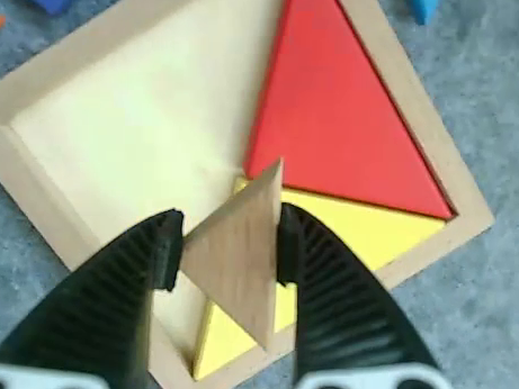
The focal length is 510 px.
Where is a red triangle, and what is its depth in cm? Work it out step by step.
Position in the image: (333, 115)
Edge pixels: (245, 153), (378, 79)
Size in pixels = √((378 - 245)² + (153 - 79)²) = 152 px
Real size ≈ 4.5 cm
Distance = focal length · real size / size in pixels = 510 · 4.5 / 152 = 15.1 cm
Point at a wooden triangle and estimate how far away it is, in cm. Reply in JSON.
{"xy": [236, 255], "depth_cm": 11.3}
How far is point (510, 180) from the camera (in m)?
0.173
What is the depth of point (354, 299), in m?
0.091
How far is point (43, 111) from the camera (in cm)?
15.0
